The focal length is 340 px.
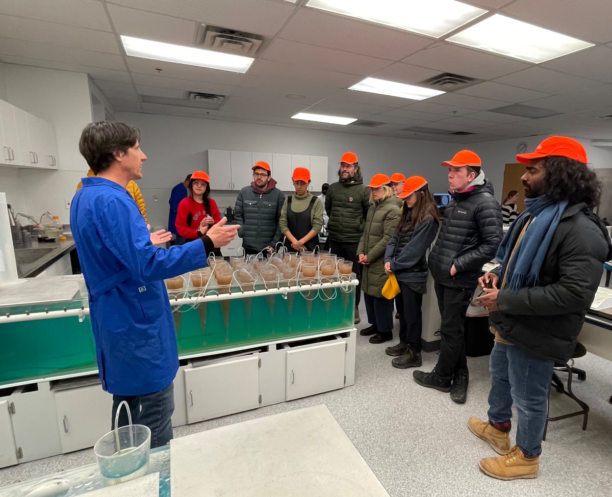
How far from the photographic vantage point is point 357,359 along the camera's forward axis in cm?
295

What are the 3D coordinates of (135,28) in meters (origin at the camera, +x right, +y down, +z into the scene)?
(-1.34, -1.73, 2.65)

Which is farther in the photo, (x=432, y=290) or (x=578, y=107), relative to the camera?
(x=578, y=107)

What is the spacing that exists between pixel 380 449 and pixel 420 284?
4.15 feet

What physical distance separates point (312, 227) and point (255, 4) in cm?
192

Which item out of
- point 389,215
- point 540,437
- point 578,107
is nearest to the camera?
point 540,437

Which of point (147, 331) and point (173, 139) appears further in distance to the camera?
point (173, 139)

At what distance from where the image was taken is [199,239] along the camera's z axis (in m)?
1.24

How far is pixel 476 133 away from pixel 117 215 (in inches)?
304

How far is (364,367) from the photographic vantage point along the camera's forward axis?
9.25 feet

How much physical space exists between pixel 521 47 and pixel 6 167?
5.02 m

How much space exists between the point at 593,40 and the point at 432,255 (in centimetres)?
220

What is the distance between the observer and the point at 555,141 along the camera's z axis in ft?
4.77

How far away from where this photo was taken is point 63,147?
12.5 ft

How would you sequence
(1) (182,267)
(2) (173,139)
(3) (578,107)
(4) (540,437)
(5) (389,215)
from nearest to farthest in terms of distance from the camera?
1. (1) (182,267)
2. (4) (540,437)
3. (5) (389,215)
4. (3) (578,107)
5. (2) (173,139)

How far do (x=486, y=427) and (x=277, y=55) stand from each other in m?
3.34

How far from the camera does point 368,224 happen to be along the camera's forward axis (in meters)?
3.15

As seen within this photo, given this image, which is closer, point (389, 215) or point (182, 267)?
point (182, 267)

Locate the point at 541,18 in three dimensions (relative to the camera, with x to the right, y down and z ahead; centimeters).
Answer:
(167, -163, 239)

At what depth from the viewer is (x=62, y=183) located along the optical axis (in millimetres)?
3869

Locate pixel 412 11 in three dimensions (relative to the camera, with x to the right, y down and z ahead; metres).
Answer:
(0.75, -1.66, 2.37)

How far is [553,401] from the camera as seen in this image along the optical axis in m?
2.44

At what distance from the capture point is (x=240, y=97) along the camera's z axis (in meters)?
4.64
